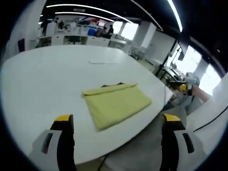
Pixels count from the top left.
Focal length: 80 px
Question: Looking at this photo, what's the depth of the yellow garment located at (116, 103) (m)? Round it.
Answer: Its depth is about 0.4 m.

Question: Along the viewing direction, how far away is the spot at (115, 22) (m)? Round it.
Answer: Somewhere near 6.6 m.

Question: What's the camera depth reading for the spot at (139, 30) (m)? Round it.
Answer: The spot at (139, 30) sits about 3.7 m away.

